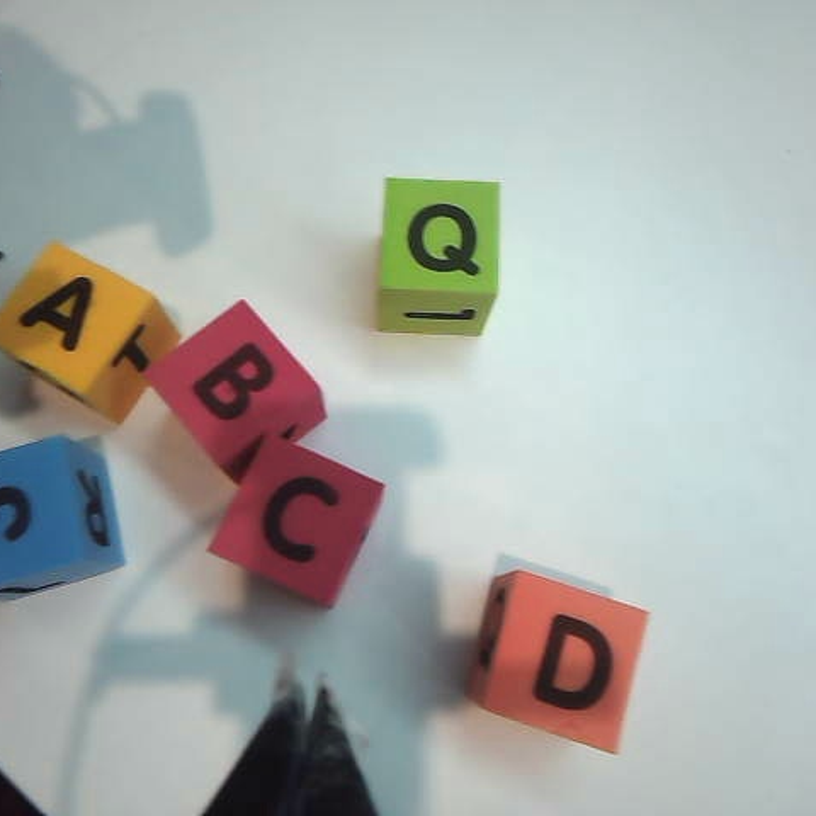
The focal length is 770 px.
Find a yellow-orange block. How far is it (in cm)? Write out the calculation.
Position in the image: (75, 322)
Edge pixels: (51, 382), (119, 276)
Size in pixels = √((119 - 51)² + (382 - 276)²) = 126 px
Actual size ≈ 5.0 cm
Distance = focal length · actual size / size in pixels = 770 · 5.0 / 126 = 30.6 cm
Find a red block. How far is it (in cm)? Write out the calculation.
Position in the image: (294, 526)
Edge pixels: (239, 490), (359, 547)
Size in pixels = √((359 - 239)² + (547 - 490)²) = 133 px
Actual size ≈ 5.0 cm
Distance = focal length · actual size / size in pixels = 770 · 5.0 / 133 = 28.9 cm
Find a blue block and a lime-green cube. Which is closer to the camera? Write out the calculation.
Blue block: pixel (26, 514), depth ≈ 28.9 cm
Lime-green cube: pixel (439, 247), depth ≈ 32.3 cm
Compare the depths: 28.9 < 32.3
Answer: blue block
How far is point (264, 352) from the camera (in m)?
0.309
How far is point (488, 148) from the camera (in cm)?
39.2
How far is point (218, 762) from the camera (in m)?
0.315
